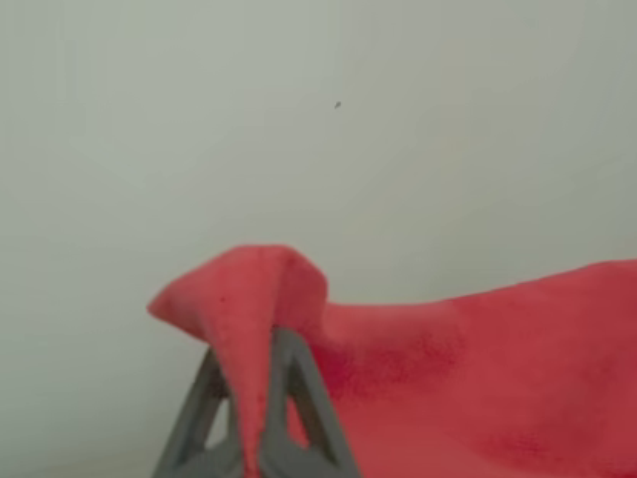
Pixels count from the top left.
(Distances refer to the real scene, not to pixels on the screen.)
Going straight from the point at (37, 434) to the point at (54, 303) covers 4 inches.
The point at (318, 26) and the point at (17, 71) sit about 8 inches from each other.
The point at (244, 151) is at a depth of 21 inches.
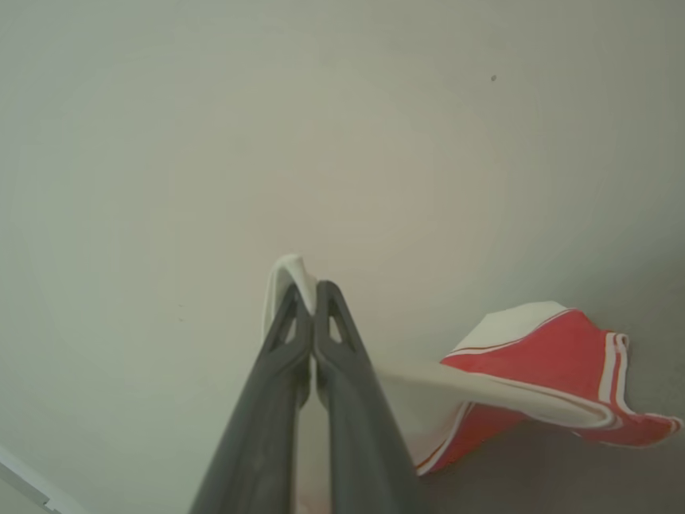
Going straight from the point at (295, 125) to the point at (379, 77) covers 4 inches.
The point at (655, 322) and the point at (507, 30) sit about 11 inches from each other.
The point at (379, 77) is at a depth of 16 inches.
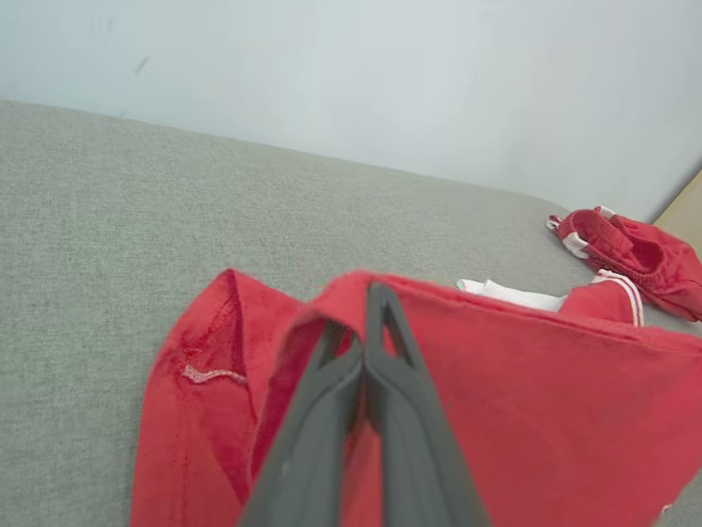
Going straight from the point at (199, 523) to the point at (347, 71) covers 20 inches.
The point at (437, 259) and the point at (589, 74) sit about 22 inches from each other.
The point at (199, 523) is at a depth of 6 inches.
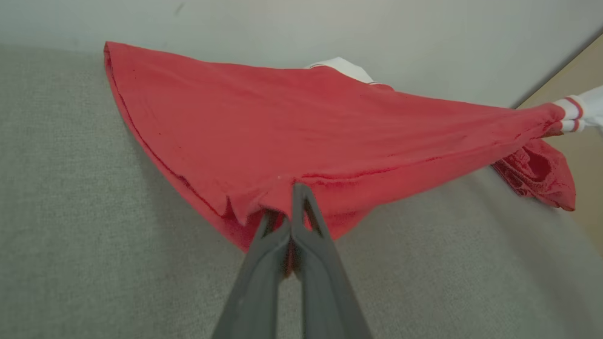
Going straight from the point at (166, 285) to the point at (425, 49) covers 25 inches.
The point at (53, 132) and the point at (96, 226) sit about 3 inches from each other.
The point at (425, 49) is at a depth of 24 inches.
